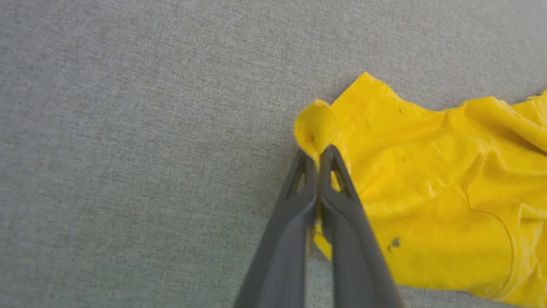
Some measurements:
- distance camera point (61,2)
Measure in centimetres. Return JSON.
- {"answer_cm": 15.2}
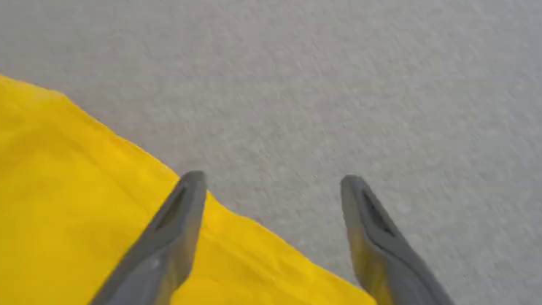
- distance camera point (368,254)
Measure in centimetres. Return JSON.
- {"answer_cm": 8.4}
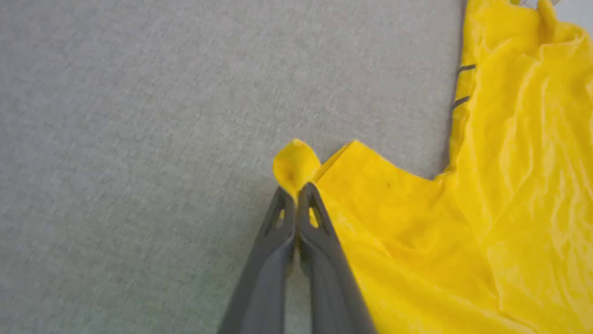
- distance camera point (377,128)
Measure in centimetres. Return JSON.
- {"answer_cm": 18.2}
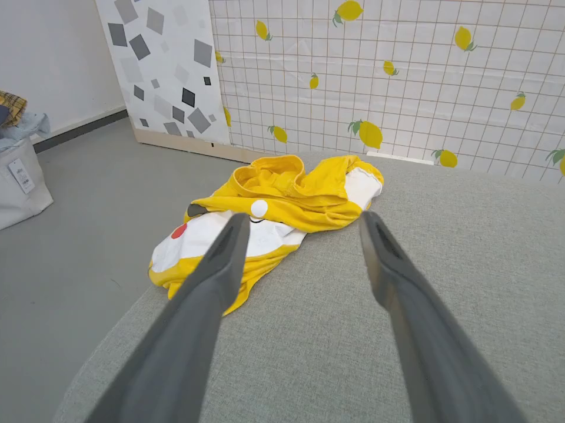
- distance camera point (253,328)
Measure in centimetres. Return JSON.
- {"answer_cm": 24.1}
